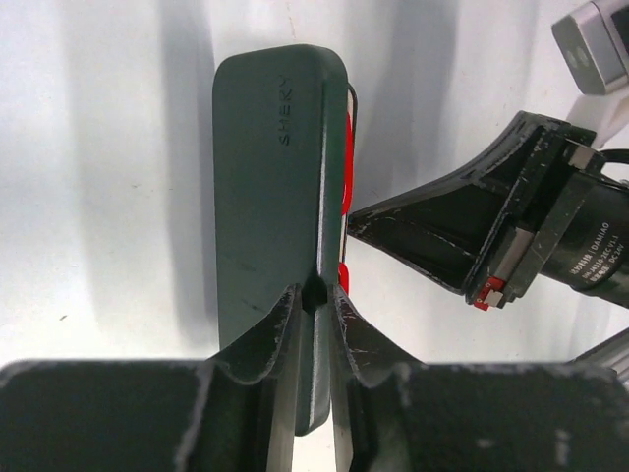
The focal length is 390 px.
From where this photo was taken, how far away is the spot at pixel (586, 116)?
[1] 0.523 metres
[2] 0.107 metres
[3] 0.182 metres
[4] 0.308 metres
[3]
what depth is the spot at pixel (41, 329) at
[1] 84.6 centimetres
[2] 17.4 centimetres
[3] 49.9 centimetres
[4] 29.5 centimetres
[2]
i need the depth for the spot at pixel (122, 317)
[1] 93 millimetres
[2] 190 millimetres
[2]
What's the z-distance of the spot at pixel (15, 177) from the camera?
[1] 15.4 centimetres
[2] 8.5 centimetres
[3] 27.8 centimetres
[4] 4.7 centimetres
[1]
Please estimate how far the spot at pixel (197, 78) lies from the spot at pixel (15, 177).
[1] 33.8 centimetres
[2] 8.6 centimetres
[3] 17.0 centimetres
[2]
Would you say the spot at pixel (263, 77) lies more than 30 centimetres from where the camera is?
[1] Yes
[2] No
[2]
